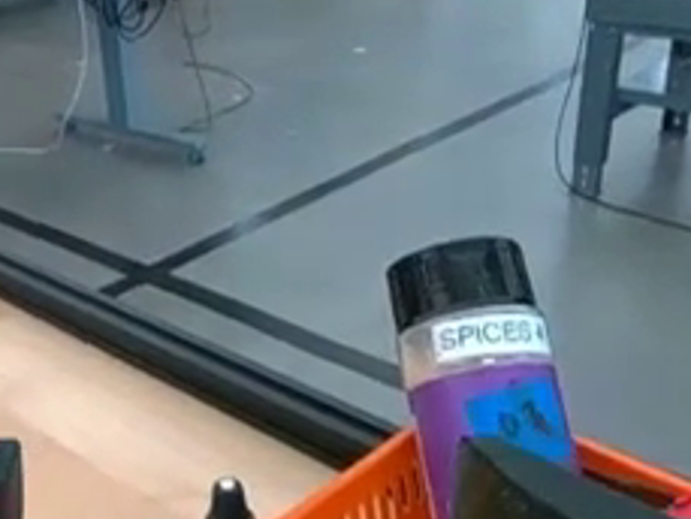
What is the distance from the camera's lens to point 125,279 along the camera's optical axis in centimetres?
235.6

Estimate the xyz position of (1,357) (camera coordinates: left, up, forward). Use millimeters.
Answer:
(177, -50, 479)

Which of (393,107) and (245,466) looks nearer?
(245,466)

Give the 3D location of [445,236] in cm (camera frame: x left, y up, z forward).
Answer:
(-23.1, 5.4, 255.6)

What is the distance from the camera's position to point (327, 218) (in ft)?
8.723

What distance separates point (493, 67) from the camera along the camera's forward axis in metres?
3.829

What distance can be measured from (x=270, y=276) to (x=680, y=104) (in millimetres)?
1204

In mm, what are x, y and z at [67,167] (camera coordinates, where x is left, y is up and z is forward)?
(894, 299, 3049)

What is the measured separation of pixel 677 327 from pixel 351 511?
1.963 metres

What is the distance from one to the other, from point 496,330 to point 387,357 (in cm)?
173.3

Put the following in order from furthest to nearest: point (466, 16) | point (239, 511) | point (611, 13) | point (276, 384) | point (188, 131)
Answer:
1. point (466, 16)
2. point (188, 131)
3. point (611, 13)
4. point (276, 384)
5. point (239, 511)

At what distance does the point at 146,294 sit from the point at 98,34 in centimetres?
116.7

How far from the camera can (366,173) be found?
2938 mm

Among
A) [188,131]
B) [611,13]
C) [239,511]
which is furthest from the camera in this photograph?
[188,131]

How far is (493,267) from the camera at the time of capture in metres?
0.323

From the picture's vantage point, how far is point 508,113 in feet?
11.086

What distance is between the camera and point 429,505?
1.028 ft

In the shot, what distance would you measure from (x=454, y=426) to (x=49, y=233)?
245.4 centimetres

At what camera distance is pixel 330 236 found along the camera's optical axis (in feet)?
8.403

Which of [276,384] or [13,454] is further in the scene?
[276,384]

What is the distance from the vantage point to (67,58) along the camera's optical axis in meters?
4.182

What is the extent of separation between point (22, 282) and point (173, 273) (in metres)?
1.883

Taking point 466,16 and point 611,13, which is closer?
point 611,13
